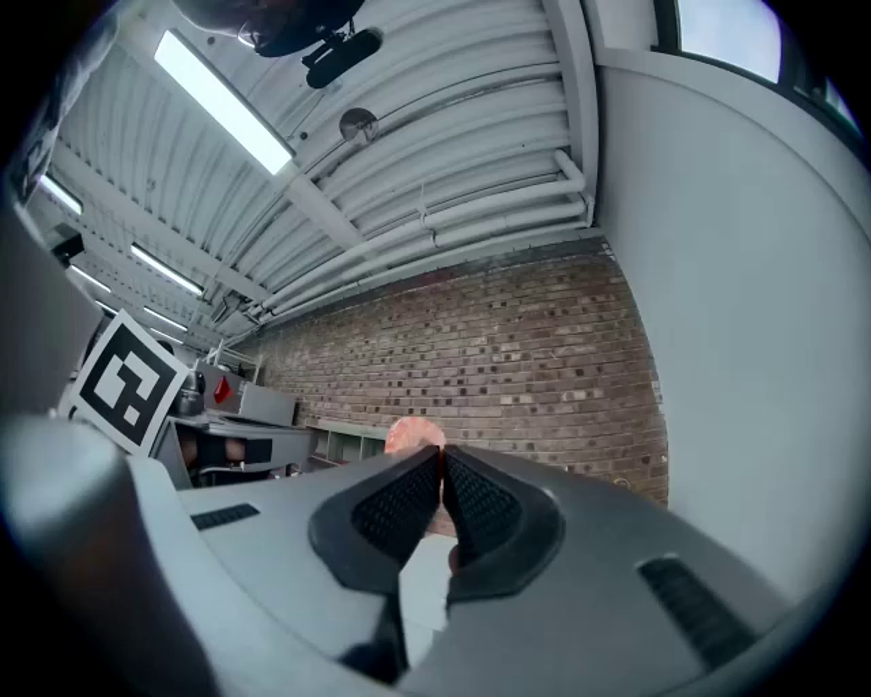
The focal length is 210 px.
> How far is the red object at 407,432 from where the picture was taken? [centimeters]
10.1 centimeters, roughly.
